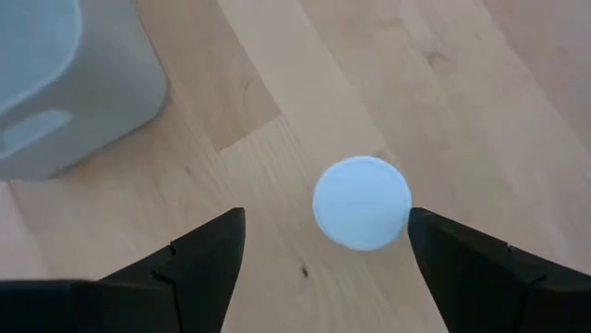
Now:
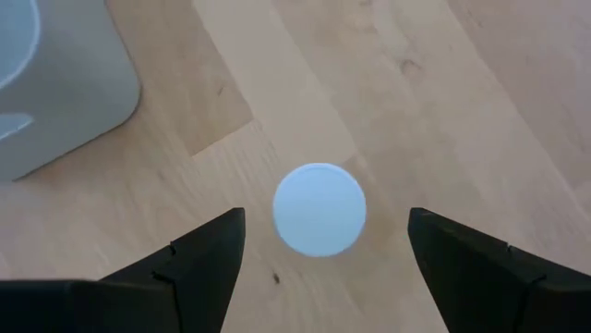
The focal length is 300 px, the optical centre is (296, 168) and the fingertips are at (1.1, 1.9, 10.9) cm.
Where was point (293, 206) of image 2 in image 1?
[337, 196]
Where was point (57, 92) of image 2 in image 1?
[93, 90]
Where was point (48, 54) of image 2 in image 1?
[87, 54]
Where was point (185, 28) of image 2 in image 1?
[210, 25]
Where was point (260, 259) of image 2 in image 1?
[289, 252]
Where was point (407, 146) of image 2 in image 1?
[435, 139]
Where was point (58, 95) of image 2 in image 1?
[94, 93]
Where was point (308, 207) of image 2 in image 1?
[353, 197]
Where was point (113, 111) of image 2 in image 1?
[141, 108]
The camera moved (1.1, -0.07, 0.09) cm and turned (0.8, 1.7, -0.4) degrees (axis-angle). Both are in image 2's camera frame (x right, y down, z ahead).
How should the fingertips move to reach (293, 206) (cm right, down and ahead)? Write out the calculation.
In image 1: (337, 196)
Lens distortion: small
Corrected for the turn = (337, 196) rotated by (-0.8, -1.7, 0.4) degrees = (328, 200)
Shift in x = 328 - 293 = 35 px
Pixels from centre = 328 - 296 = 32 px
Depth = (focal length * move right - pixels from centre * move ahead) / shift = (300 * 1.1 - 32 * 0.09) / 35 = (330 - 2.88) / 35 = 327.12 / 35 = 9.3 cm
Right of the camera = (x - centre x) * depth / focal length = (293 - 296) * 9.3 / 300 = -0.1 cm
Down from the camera = (y - centre y) * depth / focal length = (206 - 168) * 9.3 / 300 = 1.2 cm
From the fingertips = (right, down, depth) - fingertips = (-0.1, 1.2, 9.3) - (1.1, 1.9, 10.9) = (-1.2, -0.7, -1.6) cm
Between the fingers? maybe
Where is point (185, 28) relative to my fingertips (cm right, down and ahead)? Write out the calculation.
In image 1: (210, 25)
Lens distortion: small
Corrected for the turn = (210, 25) rotated by (-0.8, -1.7, 0.4) degrees = (202, 28)
Shift in x = 202 - 185 = 17 px
Pixels from centre = 202 - 296 = -94 px
Depth = (focal length * move right - pixels from centre * move ahead) / shift = (300 * 1.1 - (-94) * 0.09) / 17 = (330 - (-8.46)) / 17 = 338.46 / 17 = 19.9 cm
Right of the camera: about -7.5 cm
Down from the camera: about -9.4 cm
From the fingertips = (right, down, depth) - fingertips = (-7.5, -9.4, 19.9) - (1.1, 1.9, 10.9) = (-8.6, -11.3, 9.0) cm
Between the fingers? no
